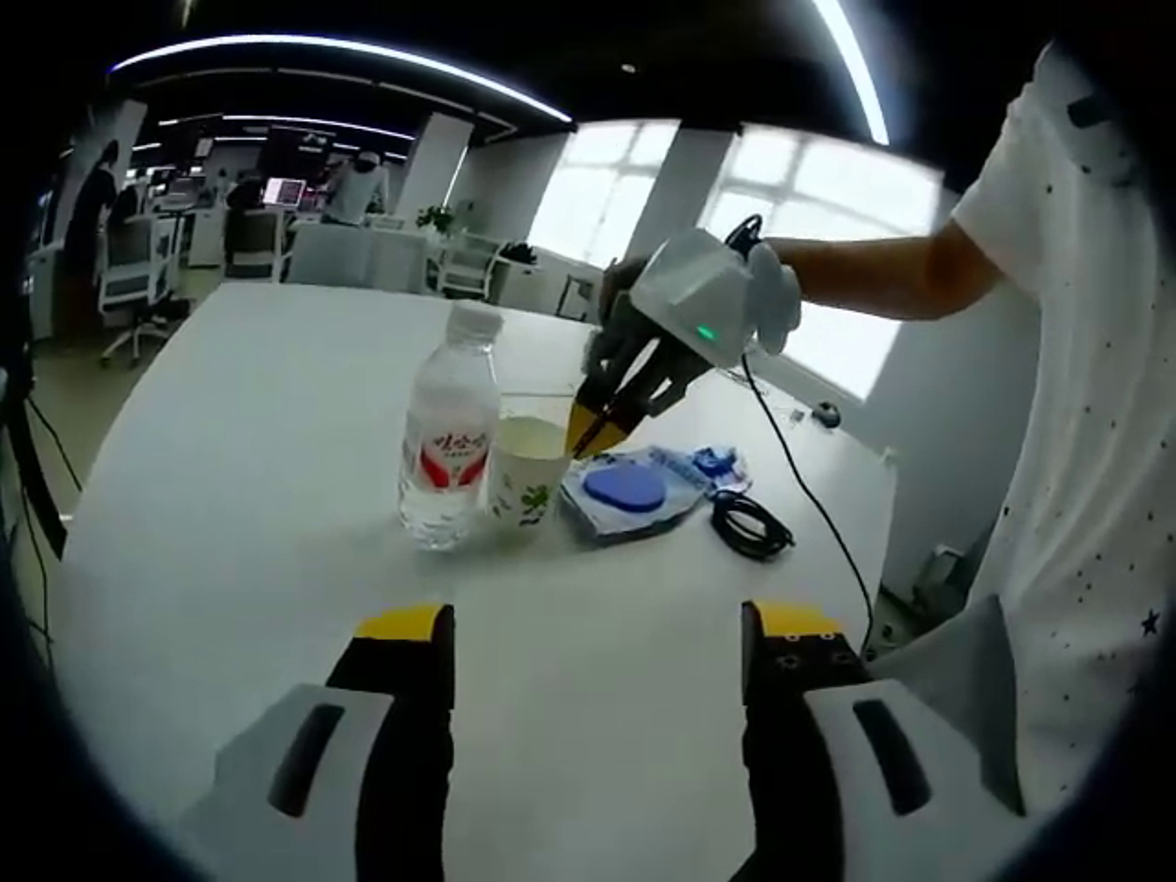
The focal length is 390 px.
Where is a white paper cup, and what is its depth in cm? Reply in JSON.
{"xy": [528, 460], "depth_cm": 27.1}
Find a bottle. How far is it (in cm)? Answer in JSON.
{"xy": [451, 421], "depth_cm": 21.5}
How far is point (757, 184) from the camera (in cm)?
235.8
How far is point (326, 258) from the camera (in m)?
0.790
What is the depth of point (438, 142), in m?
4.128
